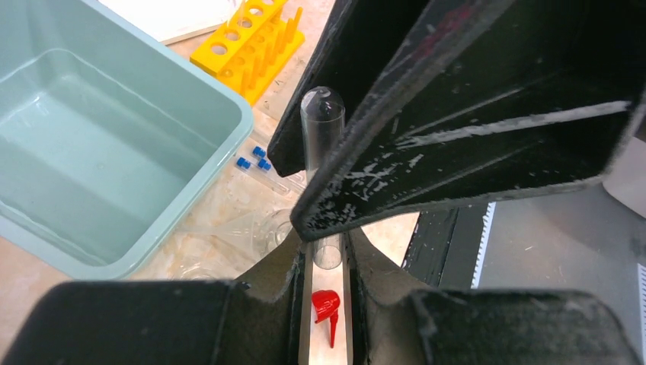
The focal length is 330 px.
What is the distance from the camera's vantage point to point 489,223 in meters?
0.569

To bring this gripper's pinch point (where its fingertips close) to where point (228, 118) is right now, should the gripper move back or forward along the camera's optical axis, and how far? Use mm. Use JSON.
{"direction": "forward", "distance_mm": 210}

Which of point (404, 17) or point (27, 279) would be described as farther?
point (27, 279)

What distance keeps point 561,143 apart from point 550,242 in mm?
633

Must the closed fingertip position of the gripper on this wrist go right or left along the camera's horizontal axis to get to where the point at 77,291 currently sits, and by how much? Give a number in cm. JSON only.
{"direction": "left", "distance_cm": 2.6}

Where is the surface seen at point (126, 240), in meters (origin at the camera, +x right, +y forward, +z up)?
(-0.234, 0.380, -0.068)

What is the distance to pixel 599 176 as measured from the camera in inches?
3.19

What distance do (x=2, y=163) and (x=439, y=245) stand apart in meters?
0.578

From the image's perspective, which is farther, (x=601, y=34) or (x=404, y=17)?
(x=404, y=17)

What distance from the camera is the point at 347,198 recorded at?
0.083 metres

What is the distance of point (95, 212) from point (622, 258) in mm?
903

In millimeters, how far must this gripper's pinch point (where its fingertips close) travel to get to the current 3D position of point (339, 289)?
320

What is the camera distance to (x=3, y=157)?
37.2 cm

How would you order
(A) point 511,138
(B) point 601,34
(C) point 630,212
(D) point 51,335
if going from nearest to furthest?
1. (D) point 51,335
2. (B) point 601,34
3. (A) point 511,138
4. (C) point 630,212

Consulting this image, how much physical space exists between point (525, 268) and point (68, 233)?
2.177ft

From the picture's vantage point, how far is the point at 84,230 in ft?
1.211

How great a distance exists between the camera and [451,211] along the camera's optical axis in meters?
0.553

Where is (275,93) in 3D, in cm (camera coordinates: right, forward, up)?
(-8.6, 53.4, 14.5)

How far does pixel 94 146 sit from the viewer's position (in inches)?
16.10

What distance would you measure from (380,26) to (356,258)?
0.065 metres

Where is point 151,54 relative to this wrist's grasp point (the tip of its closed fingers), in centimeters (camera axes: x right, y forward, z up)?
(-18.2, 18.6, 15.1)

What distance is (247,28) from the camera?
18.00 inches

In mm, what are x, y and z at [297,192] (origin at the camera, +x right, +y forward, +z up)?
(-45, 479, -15)

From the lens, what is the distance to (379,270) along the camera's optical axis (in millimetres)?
85

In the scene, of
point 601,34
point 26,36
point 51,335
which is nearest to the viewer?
point 51,335

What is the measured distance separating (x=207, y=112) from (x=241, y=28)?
155 mm

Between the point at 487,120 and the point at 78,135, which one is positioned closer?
the point at 487,120
